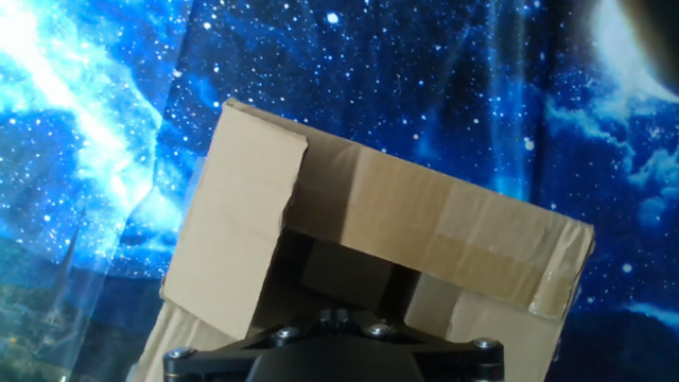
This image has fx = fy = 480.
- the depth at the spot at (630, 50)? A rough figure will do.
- 39 centimetres
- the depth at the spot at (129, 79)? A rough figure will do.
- 38 centimetres
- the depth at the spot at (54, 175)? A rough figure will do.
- 38 centimetres
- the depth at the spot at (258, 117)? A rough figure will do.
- 23 centimetres
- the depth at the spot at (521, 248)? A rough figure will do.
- 26 centimetres
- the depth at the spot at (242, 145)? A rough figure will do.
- 24 centimetres
